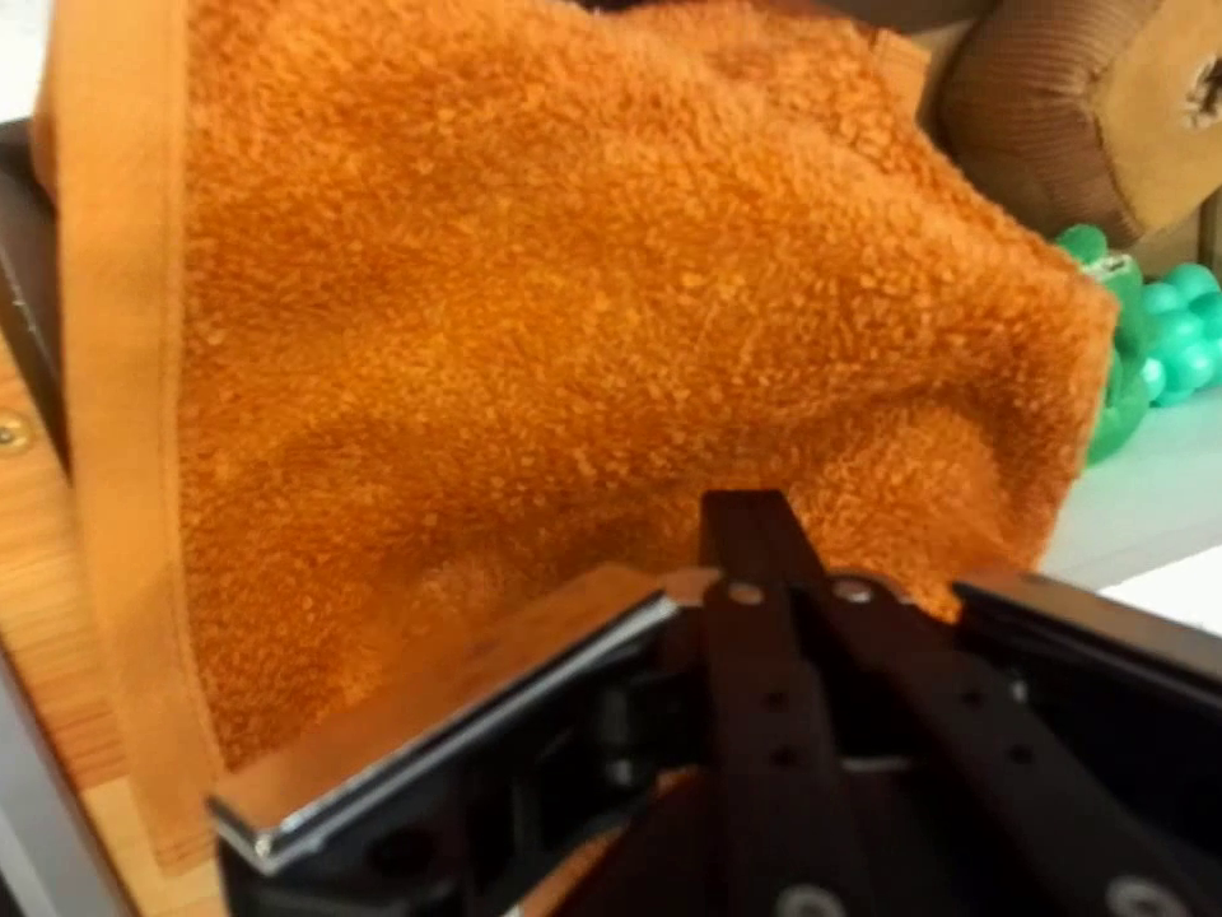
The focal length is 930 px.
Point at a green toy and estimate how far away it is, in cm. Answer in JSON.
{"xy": [1202, 358], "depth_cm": 27.1}
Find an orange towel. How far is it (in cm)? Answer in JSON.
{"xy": [535, 265], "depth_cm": 15.1}
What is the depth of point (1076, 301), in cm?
15.5
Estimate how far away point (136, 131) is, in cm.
13.0
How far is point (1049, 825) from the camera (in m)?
0.08
